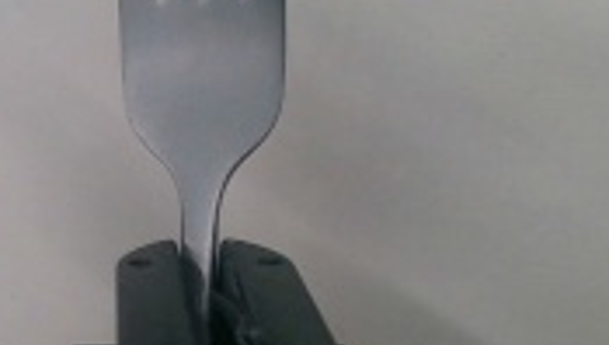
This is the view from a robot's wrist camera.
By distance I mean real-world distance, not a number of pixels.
Question: How much is the distance from the point at column 488, row 102 to the point at column 227, row 273? Round it.
Answer: 3 inches

Question: how far behind the point at column 220, row 22, depth-wise, is the point at column 488, row 102? Round it.
Answer: 2 inches

Question: I need the actual distance from the point at column 220, row 22 to the point at column 161, row 207, not the on-screen one. Round it.
Answer: 2 inches

